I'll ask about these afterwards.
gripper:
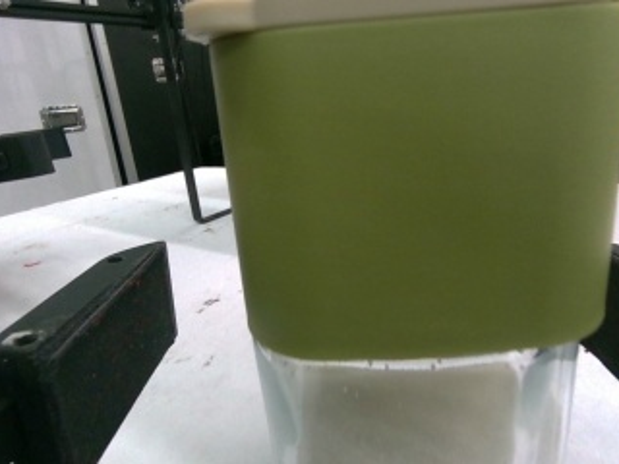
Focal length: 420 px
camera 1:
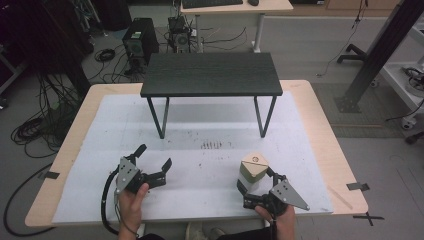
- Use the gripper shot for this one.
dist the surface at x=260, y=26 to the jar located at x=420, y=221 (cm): 3.1
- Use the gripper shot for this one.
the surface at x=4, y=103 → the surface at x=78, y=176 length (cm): 35.7
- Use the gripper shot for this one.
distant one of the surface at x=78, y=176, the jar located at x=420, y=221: surface at x=78, y=176
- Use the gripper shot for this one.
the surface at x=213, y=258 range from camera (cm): 31.6
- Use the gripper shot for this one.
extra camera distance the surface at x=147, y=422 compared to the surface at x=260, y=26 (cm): 11.2
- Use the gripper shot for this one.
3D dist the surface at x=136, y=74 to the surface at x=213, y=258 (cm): 188.9
